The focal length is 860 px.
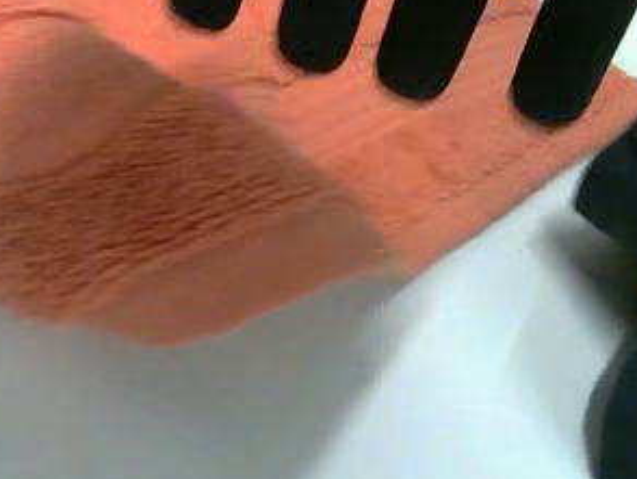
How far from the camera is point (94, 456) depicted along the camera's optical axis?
166mm

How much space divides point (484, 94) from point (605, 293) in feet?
0.300

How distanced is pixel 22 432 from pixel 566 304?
0.609ft

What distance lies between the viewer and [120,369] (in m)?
0.181

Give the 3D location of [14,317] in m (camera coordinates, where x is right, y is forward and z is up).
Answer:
(-0.064, 0.174, -0.016)

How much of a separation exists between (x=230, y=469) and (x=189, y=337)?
32mm

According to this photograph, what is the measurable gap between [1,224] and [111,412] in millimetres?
49

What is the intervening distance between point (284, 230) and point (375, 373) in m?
0.045

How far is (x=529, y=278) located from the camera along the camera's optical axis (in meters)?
0.284

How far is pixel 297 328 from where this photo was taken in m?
0.216

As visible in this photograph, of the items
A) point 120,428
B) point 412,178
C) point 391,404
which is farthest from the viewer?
point 412,178

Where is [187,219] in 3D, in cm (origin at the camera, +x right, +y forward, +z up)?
(-3.4, 21.7, 0.5)

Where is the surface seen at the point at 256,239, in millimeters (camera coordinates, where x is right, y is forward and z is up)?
(-17, 225, 0)

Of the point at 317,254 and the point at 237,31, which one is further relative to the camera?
the point at 237,31

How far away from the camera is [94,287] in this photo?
188mm

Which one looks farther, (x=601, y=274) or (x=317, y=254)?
(x=601, y=274)

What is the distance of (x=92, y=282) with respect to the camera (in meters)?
0.189

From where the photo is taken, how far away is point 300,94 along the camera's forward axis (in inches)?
11.00

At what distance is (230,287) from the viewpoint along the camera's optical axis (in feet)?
0.693

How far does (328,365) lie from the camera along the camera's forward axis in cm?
21.4

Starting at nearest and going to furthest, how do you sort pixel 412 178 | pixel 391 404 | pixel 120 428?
pixel 120 428 < pixel 391 404 < pixel 412 178

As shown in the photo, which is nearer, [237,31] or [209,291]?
[209,291]

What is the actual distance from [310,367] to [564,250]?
0.131 metres
